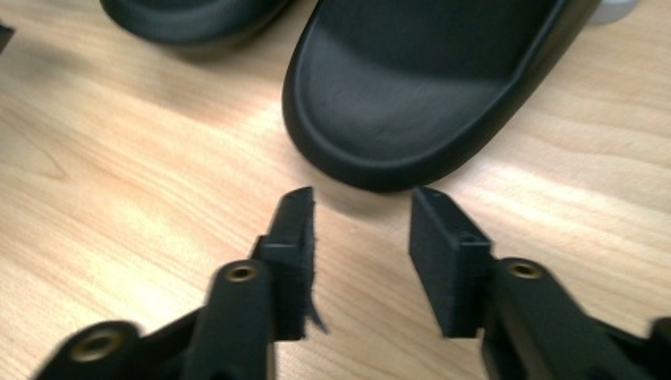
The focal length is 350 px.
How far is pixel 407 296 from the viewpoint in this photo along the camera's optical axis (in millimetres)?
135

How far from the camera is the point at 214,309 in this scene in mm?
57

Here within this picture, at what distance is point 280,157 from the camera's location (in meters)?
0.156

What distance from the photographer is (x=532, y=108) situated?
15.3cm

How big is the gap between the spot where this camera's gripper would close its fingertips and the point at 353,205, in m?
0.035

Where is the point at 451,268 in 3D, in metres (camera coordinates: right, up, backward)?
(0.024, -0.016, -0.072)

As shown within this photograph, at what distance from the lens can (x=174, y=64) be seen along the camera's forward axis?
17.7 centimetres

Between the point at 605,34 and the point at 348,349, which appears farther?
the point at 605,34

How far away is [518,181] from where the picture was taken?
14.4 cm

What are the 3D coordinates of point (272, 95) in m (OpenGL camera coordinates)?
(-0.030, 0.045, -0.166)

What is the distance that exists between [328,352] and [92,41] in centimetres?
20.1

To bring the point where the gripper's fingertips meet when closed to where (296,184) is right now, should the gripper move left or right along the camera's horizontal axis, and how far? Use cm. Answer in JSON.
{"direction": "left", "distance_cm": 2.6}

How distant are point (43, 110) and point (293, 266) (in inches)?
7.31

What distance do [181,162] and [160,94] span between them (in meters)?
0.041

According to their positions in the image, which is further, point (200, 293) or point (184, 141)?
point (184, 141)

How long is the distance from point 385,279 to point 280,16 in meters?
0.142

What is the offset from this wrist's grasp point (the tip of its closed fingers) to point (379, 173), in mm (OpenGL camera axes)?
(8, 13, -17)

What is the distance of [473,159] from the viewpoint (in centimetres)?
14.9

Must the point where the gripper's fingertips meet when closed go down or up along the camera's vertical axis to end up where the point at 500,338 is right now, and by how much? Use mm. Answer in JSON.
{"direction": "down", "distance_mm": 22}

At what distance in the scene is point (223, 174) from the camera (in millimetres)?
156

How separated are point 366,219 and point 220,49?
4.56 inches

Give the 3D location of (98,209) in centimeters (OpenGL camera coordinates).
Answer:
(-10.8, -0.9, -15.7)

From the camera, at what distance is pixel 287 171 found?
0.154m

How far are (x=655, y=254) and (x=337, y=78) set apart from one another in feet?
0.463

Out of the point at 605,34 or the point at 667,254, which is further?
the point at 605,34
